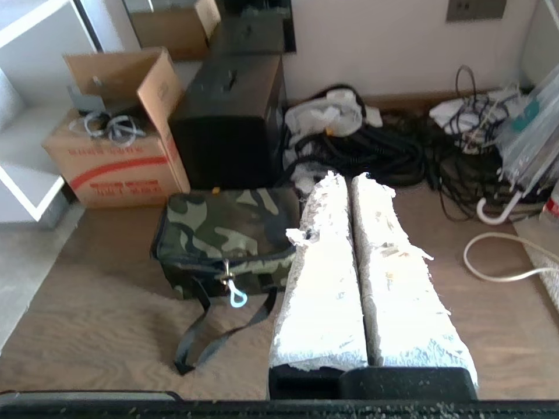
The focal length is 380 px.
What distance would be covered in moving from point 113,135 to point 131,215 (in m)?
0.252

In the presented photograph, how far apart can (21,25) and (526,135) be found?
121.1 centimetres

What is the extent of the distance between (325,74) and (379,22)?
0.773ft

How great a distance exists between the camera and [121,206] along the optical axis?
3.751 ft

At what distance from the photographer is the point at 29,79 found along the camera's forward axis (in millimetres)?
1349

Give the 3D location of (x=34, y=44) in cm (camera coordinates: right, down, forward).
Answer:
(-76.7, -52.1, 126.2)

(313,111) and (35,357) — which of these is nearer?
(35,357)

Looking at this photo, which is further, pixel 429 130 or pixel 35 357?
pixel 429 130

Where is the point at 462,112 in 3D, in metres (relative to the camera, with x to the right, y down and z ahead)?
(0.583, -0.311, 1.151)

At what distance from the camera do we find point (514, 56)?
118.1cm

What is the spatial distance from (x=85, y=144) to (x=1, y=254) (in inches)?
15.60

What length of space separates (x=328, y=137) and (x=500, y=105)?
565mm

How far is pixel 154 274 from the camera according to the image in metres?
0.959

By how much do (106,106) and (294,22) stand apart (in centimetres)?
59.7

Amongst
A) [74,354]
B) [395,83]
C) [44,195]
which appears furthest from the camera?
[395,83]

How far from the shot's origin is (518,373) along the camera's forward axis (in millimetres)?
667

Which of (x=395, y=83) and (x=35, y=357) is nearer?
(x=35, y=357)

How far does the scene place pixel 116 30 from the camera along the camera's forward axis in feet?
4.021

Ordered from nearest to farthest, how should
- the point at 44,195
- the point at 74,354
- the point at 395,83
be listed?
the point at 74,354, the point at 44,195, the point at 395,83

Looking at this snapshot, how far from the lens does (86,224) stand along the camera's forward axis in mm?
1117

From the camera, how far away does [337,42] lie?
1.201 meters

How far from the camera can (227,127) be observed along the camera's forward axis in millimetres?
975

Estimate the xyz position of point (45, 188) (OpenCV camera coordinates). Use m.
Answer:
(-0.612, -0.054, 1.048)
